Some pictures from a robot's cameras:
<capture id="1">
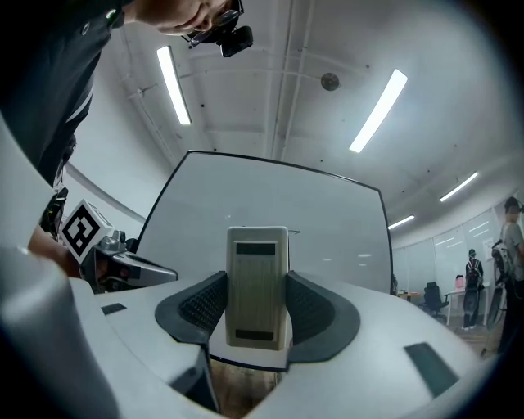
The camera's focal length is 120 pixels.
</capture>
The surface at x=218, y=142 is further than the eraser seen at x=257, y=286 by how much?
253 cm
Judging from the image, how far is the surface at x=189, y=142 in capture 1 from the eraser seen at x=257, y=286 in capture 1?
328 cm
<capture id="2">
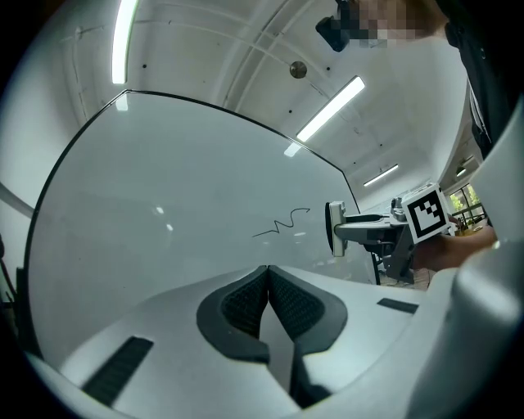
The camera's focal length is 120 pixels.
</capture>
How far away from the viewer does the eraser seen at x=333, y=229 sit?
23 cm
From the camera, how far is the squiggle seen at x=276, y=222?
30 cm
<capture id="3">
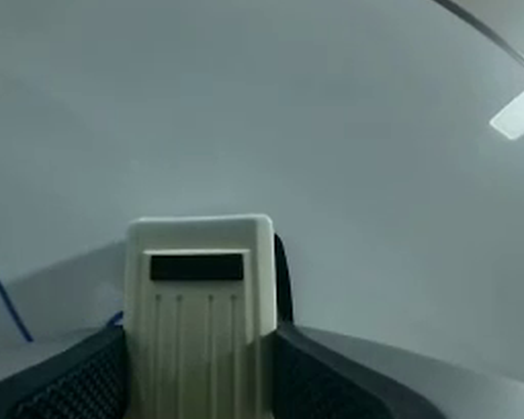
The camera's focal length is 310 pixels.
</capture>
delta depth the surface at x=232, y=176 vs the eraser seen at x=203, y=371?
6 cm
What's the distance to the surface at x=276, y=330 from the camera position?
10 cm
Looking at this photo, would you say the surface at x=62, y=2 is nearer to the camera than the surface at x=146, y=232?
nope
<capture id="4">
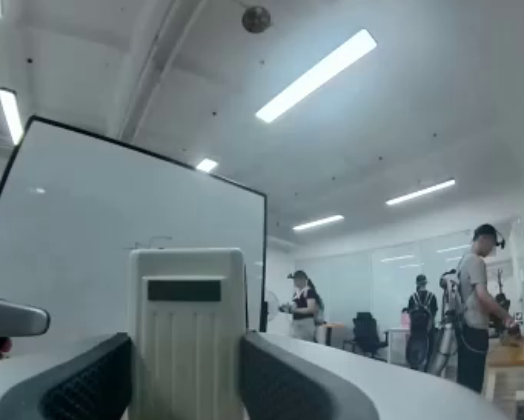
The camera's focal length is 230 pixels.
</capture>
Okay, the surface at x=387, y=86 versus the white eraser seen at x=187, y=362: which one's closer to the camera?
the white eraser seen at x=187, y=362
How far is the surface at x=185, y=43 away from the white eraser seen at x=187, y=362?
297 cm
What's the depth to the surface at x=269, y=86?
300 cm
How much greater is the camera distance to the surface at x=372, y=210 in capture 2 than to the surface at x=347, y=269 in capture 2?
344 cm
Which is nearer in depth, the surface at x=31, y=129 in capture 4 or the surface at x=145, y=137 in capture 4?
the surface at x=31, y=129 in capture 4
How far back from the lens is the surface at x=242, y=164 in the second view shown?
33 cm
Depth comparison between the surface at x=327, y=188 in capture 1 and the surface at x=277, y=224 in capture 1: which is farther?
the surface at x=327, y=188 in capture 1
